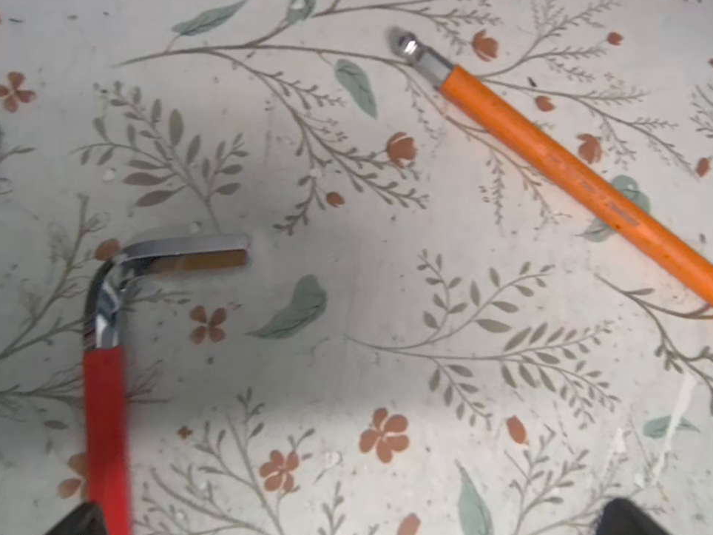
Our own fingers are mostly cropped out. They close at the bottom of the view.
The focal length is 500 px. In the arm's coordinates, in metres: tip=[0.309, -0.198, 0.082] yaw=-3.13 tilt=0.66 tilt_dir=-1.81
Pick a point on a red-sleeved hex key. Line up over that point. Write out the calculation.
Red-sleeved hex key: pixel (106, 415)
Spot straight below the gripper: (306, 449)
Error right in the image ≈ -0.060 m
Error up in the image ≈ 0.013 m
Image right, in the arm's axes = (cos(yaw), sin(yaw)) = (cos(-3.13), sin(-3.13)) = (-1.000, -0.012)
Image up, in the arm's axes = (-sin(yaw), cos(yaw)) = (0.012, -1.000)
Move = error right * image right + error up * image up = -0.060 * (-1.000, -0.012) + 0.013 * (0.012, -1.000) = (0.060, -0.012) m
Target = tip + move = (0.309, -0.198) + (0.060, -0.012) = (0.369, -0.210) m
Length of the move = sqrt(0.060^2 + (-0.012)^2) = 0.061 m
Lined up to begin with (within 0.02 m)? 0.061 >= 0.02, so no
